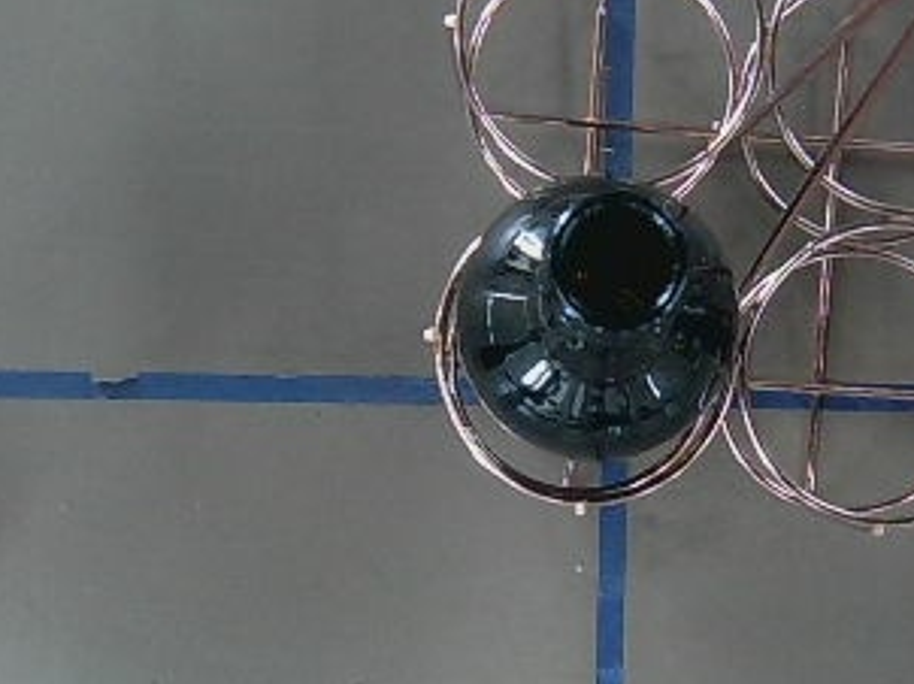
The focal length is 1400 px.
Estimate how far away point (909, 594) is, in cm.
51.7
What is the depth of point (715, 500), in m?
0.513
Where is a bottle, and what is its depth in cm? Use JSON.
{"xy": [594, 292], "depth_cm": 25.4}
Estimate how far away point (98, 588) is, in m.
0.513
